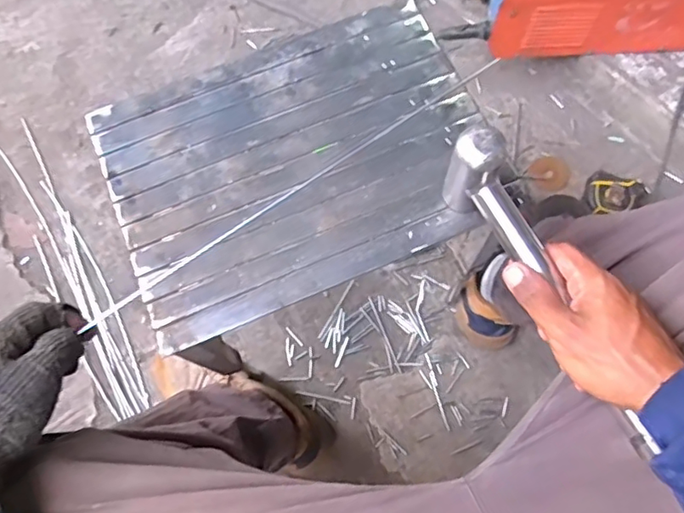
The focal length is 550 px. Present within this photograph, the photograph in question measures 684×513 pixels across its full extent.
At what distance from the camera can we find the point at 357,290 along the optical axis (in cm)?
87.8

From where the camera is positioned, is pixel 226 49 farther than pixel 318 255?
Yes

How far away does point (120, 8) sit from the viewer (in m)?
1.070

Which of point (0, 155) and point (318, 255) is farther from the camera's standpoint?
point (0, 155)

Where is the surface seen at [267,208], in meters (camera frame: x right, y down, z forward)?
(-0.067, -0.043, 0.497)

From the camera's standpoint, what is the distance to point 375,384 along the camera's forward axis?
0.827 m

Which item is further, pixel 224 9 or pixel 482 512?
pixel 224 9

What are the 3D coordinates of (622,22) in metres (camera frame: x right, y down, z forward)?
(0.409, -0.342, 0.806)

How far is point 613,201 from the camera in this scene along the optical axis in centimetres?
86.2

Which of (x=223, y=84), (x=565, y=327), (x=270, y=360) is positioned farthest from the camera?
(x=270, y=360)

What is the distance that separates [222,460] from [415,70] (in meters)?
0.392

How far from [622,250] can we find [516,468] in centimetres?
26.9

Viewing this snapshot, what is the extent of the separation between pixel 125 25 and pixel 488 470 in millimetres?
1028

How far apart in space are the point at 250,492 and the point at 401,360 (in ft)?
1.575

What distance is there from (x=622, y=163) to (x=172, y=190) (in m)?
0.754

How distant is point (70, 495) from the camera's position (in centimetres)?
35.1

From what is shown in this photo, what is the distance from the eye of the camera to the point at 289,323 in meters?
0.863

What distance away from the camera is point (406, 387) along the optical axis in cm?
82.2

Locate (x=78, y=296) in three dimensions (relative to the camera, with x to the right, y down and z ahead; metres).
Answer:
(-0.425, 0.065, 0.891)

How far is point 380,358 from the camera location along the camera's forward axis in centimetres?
84.1

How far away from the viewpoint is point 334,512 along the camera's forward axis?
380 millimetres

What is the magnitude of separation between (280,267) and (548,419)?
24.3 cm

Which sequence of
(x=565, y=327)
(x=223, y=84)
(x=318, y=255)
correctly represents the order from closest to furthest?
1. (x=565, y=327)
2. (x=318, y=255)
3. (x=223, y=84)
